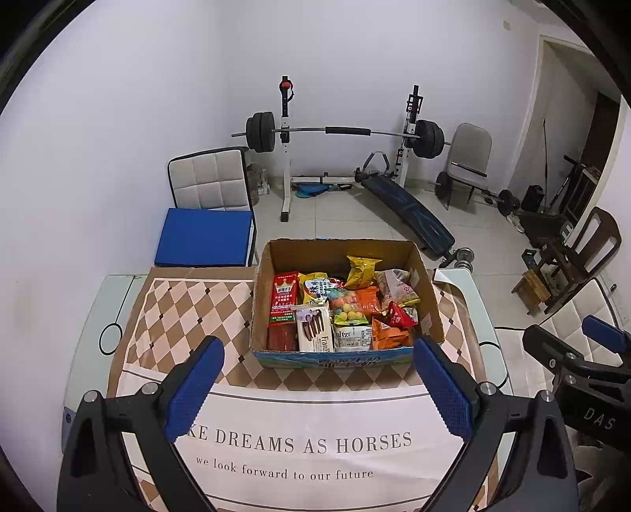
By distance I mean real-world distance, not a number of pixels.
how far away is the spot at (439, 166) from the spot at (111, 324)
2.62 meters
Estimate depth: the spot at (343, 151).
1.90 meters
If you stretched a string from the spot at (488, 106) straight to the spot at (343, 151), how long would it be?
1.48 meters
